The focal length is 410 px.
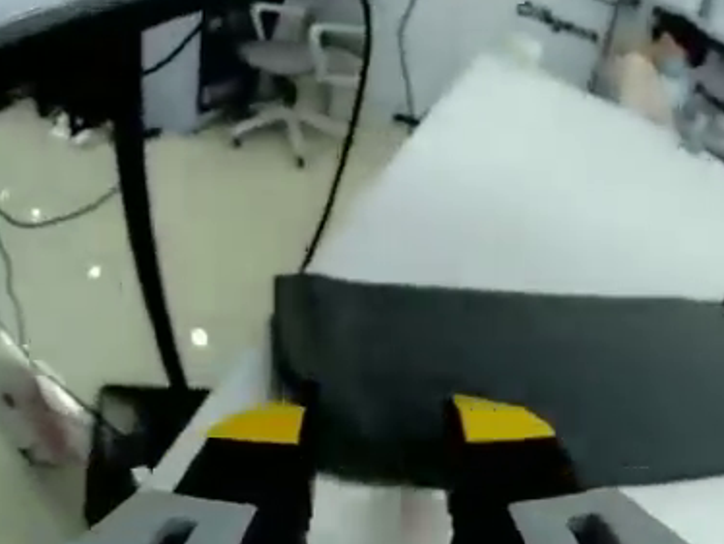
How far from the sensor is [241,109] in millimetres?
1845

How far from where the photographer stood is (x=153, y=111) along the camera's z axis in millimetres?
1684

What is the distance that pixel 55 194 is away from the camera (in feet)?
4.349

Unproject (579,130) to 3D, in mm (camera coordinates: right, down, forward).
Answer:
(306, -191, 493)

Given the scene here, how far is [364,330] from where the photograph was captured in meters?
0.161

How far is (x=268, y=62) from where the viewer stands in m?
1.466

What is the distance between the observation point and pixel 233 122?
1883mm

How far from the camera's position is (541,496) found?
0.067 m

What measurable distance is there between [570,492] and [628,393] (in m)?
0.116

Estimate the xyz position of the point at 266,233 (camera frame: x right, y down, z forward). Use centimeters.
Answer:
(-33.7, -13.2, 141.7)

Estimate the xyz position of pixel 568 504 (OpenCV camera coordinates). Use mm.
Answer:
(37, 44, 60)

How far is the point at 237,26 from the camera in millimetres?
1573

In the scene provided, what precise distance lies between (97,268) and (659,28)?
220.8cm

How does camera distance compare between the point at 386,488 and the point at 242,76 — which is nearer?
the point at 386,488

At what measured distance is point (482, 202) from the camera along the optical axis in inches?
10.61

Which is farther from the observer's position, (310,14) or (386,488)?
(310,14)

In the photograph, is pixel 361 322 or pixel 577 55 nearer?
pixel 361 322

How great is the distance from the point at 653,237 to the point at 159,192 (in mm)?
1614

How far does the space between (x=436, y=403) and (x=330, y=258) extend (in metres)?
0.088

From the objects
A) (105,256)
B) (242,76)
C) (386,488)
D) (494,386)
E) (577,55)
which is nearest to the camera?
(386,488)

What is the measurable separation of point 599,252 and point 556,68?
2.509m

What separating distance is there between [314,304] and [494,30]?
262.0cm

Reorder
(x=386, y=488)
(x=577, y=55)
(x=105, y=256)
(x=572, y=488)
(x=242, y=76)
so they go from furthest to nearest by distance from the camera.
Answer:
1. (x=577, y=55)
2. (x=242, y=76)
3. (x=105, y=256)
4. (x=386, y=488)
5. (x=572, y=488)
